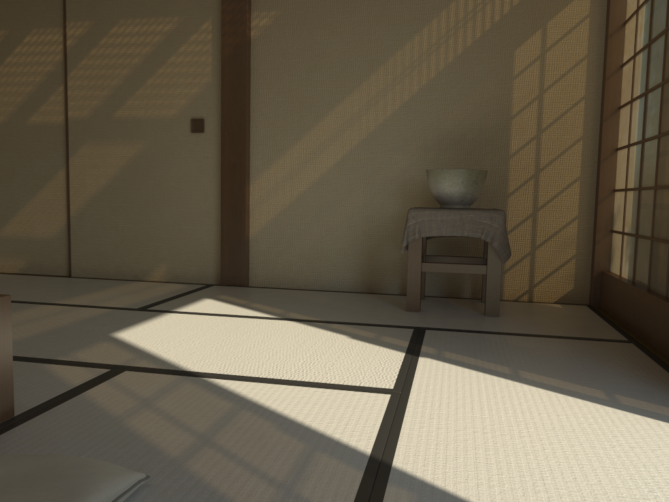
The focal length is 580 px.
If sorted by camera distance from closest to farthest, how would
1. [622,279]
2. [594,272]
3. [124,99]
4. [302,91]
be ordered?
[622,279] < [594,272] < [302,91] < [124,99]

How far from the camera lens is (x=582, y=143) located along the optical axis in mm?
3660

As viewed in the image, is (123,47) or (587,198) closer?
(587,198)

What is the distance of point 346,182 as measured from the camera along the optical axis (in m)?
3.99

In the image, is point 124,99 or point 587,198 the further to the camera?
point 124,99

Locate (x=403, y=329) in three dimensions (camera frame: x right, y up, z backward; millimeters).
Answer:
(339, -388, -2852)

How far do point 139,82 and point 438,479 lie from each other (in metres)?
3.81

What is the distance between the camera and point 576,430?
1630 millimetres

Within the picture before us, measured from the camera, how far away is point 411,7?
3.81 metres

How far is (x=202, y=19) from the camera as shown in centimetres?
411

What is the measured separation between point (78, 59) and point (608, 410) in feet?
13.9

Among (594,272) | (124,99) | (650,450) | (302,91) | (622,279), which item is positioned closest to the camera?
(650,450)

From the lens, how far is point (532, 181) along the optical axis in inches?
147

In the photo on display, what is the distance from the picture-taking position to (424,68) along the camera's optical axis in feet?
12.5

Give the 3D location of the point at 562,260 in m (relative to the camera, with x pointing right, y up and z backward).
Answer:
(1.47, -0.06, -3.74)

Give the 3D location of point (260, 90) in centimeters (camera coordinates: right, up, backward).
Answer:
(-52, 113, -407)

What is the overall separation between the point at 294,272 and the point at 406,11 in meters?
1.92

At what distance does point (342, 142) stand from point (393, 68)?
59cm

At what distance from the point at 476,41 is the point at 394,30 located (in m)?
0.54

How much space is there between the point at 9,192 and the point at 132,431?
148 inches

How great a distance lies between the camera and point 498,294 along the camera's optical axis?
3.21 m

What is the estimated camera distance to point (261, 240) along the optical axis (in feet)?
13.6
